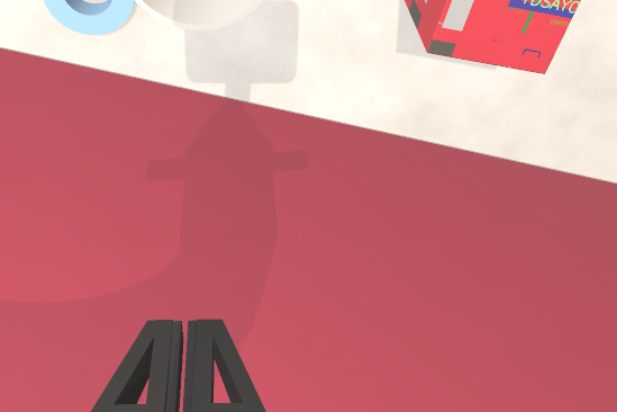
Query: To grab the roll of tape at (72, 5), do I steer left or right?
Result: Left, no doubt.
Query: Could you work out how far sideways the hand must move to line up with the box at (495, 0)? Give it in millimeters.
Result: Looks like 144 mm right.
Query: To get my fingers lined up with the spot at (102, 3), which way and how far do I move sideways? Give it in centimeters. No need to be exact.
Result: It comes to 8 cm left.
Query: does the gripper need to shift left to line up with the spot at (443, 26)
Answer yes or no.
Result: no
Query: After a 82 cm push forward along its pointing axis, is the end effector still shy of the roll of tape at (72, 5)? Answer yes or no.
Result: no
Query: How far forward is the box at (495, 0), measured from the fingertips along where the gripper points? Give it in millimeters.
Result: Roughly 269 mm.
